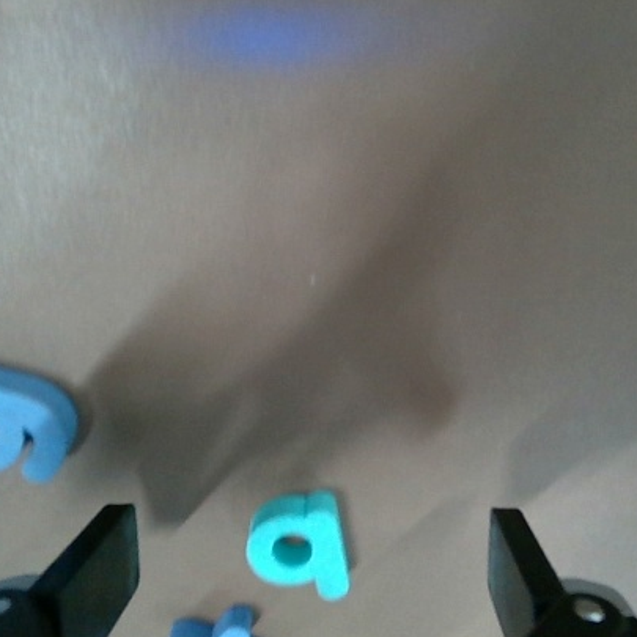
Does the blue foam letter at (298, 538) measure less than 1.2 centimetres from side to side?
No

